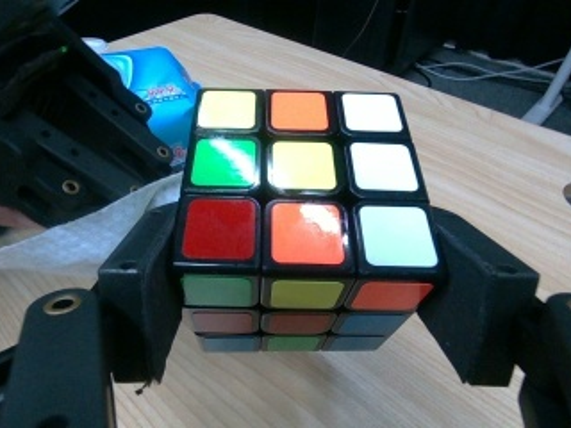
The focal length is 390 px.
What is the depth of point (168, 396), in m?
0.193
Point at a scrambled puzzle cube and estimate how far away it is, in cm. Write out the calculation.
Pixel: (309, 264)
Opposite edges: (177, 220), (430, 220)
Apparent size = 430 - 177 = 253 px
Physical size ≈ 4.9 cm
Depth = focal length * physical size / apparent size = 390 * 4.9 / 253 = 7.6 cm
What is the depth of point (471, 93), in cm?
164.0
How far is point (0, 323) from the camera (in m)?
0.222
